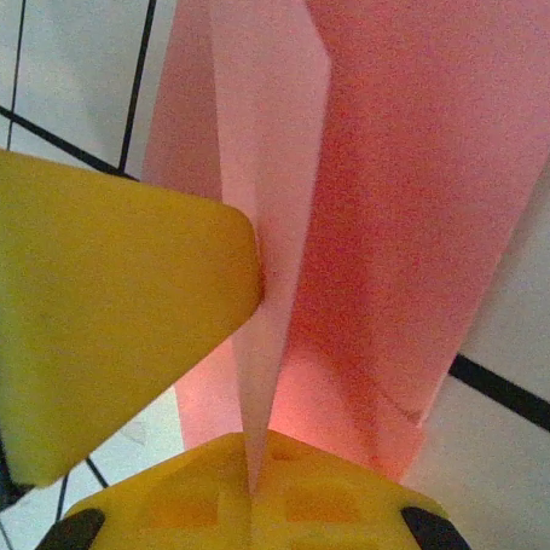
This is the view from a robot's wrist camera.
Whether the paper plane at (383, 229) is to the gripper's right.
yes

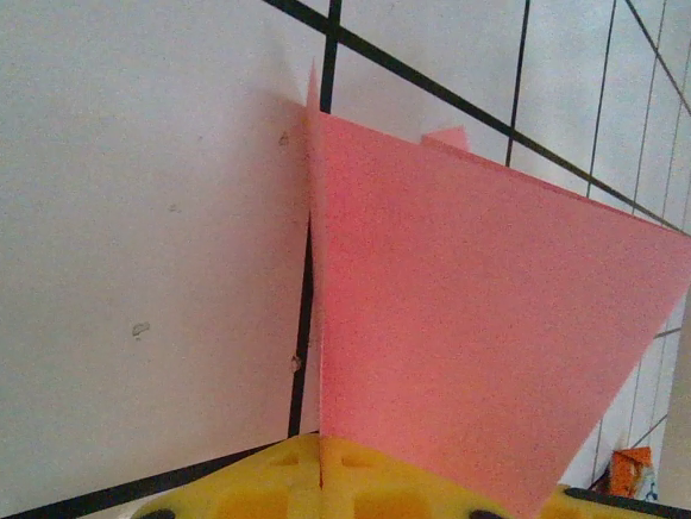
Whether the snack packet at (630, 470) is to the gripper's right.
yes

